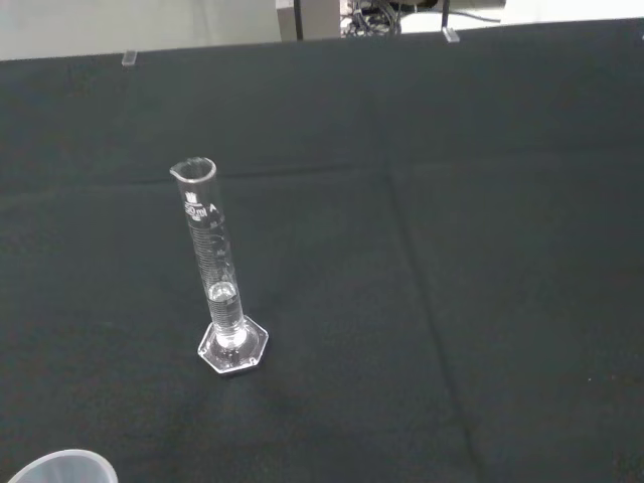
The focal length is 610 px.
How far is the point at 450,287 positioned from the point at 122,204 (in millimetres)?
372

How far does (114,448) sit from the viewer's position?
0.481 m

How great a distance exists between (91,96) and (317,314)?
0.510m

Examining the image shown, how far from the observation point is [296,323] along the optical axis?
1.852 ft

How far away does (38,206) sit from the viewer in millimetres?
693

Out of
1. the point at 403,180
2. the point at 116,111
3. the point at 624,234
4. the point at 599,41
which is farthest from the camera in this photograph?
the point at 599,41

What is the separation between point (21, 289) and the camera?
0.604 meters

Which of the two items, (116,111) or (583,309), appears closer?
(583,309)

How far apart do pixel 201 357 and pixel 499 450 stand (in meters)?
0.255

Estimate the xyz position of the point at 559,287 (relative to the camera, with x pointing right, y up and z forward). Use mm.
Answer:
(224, -43, 590)

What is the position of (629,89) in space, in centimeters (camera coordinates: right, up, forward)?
(41.5, 21.0, 84.7)

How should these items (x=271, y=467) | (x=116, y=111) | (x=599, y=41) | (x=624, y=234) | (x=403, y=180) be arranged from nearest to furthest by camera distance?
(x=271, y=467)
(x=624, y=234)
(x=403, y=180)
(x=116, y=111)
(x=599, y=41)

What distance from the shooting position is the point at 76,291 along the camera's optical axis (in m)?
0.600

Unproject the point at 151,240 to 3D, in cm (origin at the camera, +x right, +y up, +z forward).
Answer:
(-18.2, 0.2, 64.9)

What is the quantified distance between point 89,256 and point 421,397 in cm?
36.4

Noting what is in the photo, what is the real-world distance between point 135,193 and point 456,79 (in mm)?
472

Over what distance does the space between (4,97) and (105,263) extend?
0.397m

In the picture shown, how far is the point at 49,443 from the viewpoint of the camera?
48.6 centimetres

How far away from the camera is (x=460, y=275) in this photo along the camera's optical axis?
604mm

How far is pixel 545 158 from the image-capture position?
2.421 feet

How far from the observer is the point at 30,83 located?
0.895 metres

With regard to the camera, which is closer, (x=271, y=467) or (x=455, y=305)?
(x=271, y=467)
